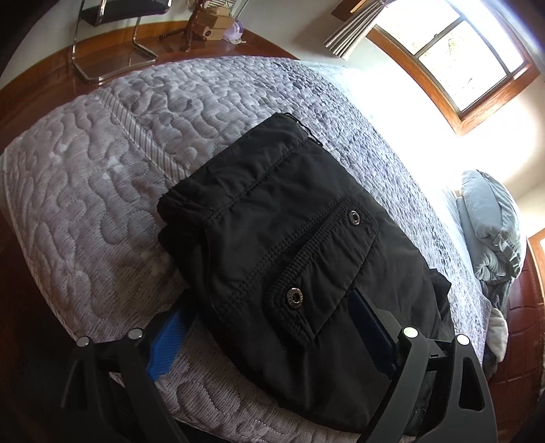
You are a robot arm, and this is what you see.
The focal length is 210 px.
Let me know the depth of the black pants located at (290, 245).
It's about 13.1 cm away.
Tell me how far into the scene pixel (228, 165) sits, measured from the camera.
I'd say 12.9 cm.
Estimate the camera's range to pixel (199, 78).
It's about 21.2 cm away.
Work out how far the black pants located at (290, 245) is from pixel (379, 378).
Somewhere around 13.3 cm.
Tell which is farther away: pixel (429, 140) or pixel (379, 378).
Looks like pixel (429, 140).
